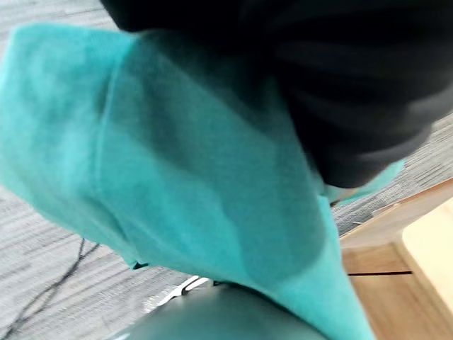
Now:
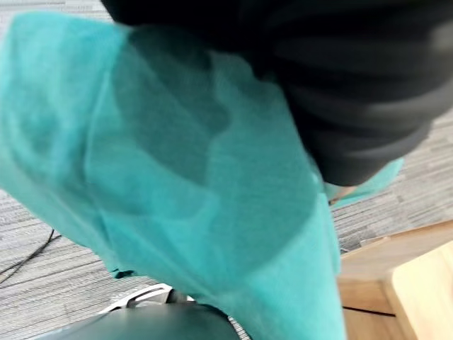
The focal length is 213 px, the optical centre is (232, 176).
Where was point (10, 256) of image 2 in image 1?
[42, 280]
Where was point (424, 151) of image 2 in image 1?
hidden
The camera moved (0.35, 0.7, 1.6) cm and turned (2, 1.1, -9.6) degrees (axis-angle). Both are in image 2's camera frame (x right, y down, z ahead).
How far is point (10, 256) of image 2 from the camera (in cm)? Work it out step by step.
Match in image 1: (42, 280)
Lens distortion: small
With the camera's turn undone = (42, 280) rotated by (-2, -1.1, 9.6) degrees = (16, 256)
Disparity in x = 16 − 10 = 6 px, too small to triangulate
Estimated depth ≈ 59.1 cm
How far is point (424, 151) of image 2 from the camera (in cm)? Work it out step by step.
Match in image 1: hidden, so can't triangulate
Estimated depth ≈ 114.0 cm
